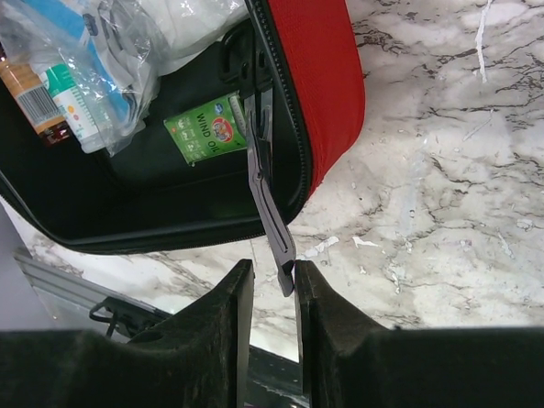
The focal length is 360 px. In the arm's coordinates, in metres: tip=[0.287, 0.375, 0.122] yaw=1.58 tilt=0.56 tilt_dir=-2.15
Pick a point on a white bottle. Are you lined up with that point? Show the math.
White bottle: at (47, 64)
Where the gripper would land: (353, 169)
Error right in the image ≈ -0.181 m
Error up in the image ≈ 0.057 m
Image right, in the arm's axes = (cos(yaw), sin(yaw)) = (cos(1.58), sin(1.58)) = (-0.009, 1.000)
Image up, in the arm's axes = (-sin(yaw), cos(yaw)) = (-1.000, -0.009)
Move = error right × image right + error up × image up = -0.181 × (-0.009, 1.000) + 0.057 × (-1.000, -0.009) = (-0.055, -0.182) m
Goal = tip + move = (0.287, 0.375) + (-0.055, -0.182) = (0.232, 0.193) m
Length of the move = √((-0.055)² + (-0.182)²) = 0.190 m
Lined up (within 0.02 m)? 0.190 ≥ 0.02, so no
